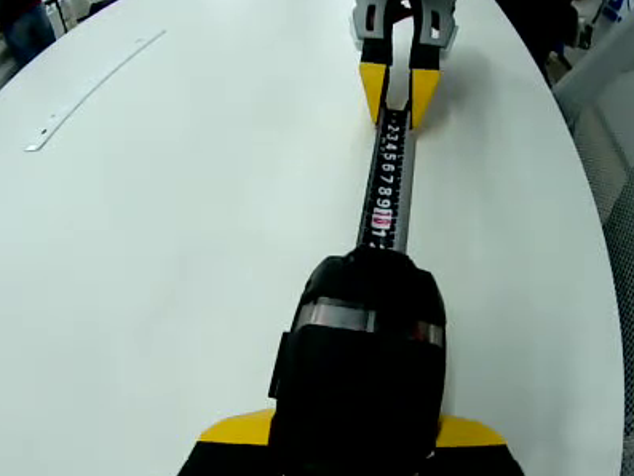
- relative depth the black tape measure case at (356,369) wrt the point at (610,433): -35 mm
